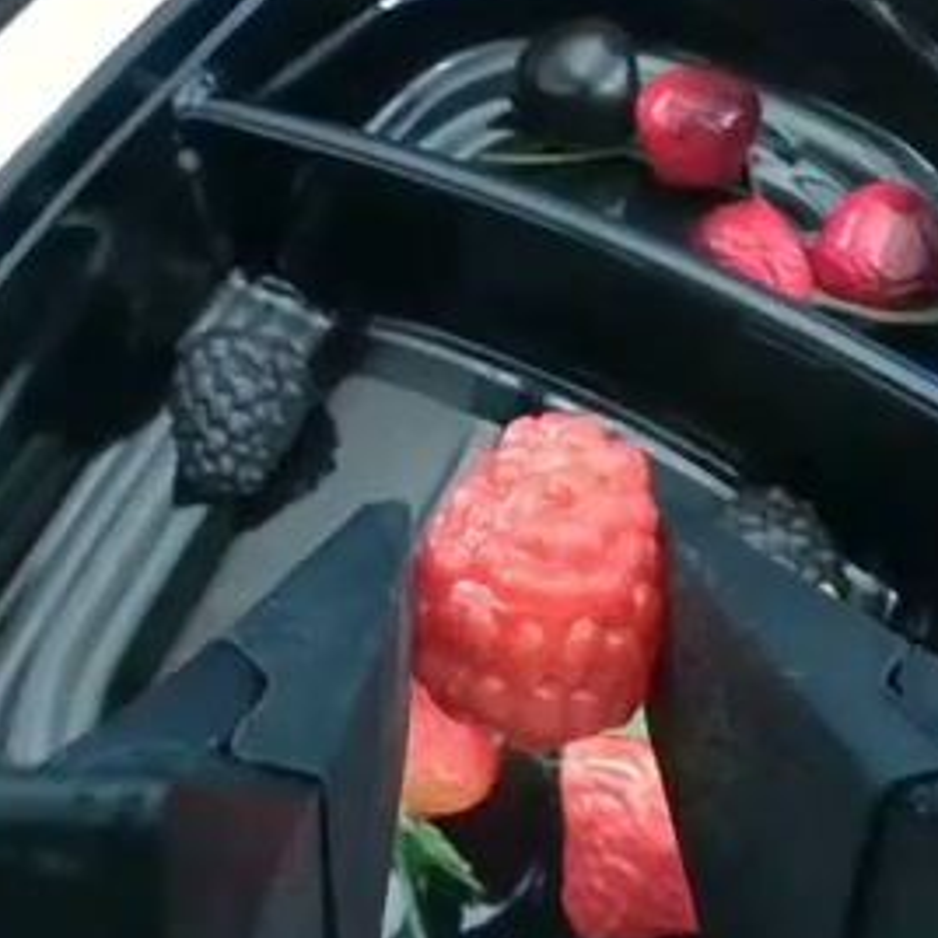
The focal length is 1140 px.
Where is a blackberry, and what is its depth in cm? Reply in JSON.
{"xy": [246, 386], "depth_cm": 18.5}
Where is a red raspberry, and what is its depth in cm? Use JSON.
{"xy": [540, 561], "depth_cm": 9.5}
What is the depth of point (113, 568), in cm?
18.0
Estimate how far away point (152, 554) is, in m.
0.182
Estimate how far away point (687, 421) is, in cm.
18.4
